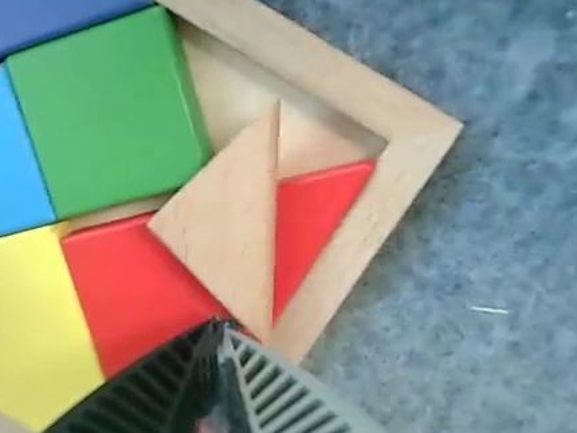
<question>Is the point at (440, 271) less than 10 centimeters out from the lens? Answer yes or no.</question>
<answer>No.</answer>
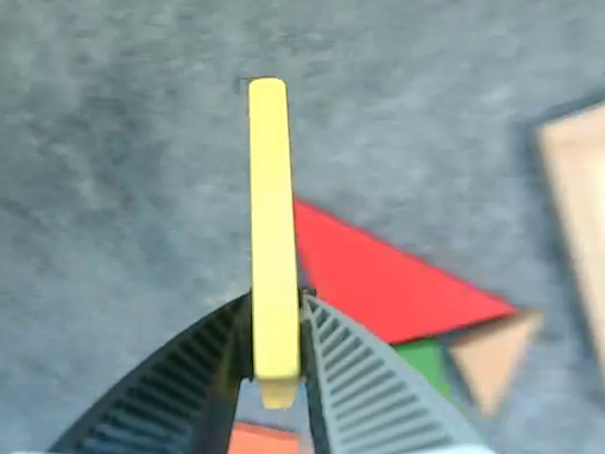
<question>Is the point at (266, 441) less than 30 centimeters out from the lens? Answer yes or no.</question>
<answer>Yes.</answer>
